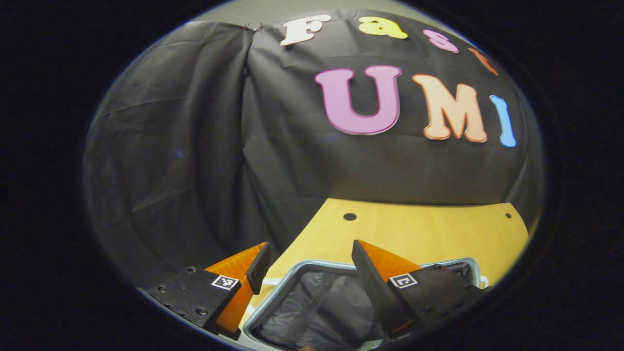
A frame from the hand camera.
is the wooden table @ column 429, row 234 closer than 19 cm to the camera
No
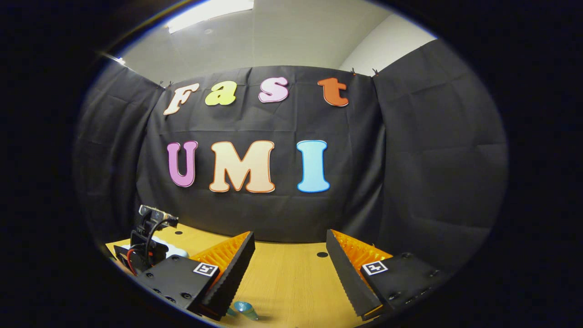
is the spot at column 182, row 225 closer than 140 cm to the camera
Yes
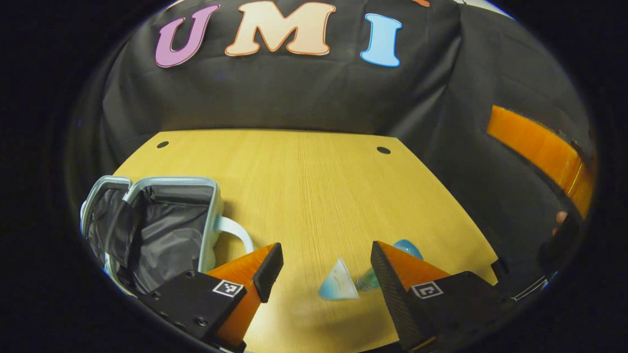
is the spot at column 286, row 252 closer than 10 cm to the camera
No
